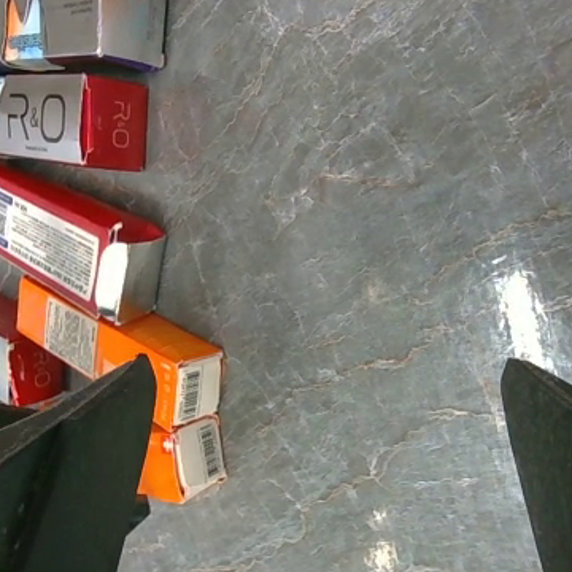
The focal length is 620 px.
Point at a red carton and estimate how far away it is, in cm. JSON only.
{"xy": [96, 253], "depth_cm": 33.2}
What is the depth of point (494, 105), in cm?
23.4
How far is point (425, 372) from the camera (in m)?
0.263
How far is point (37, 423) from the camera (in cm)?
10.2
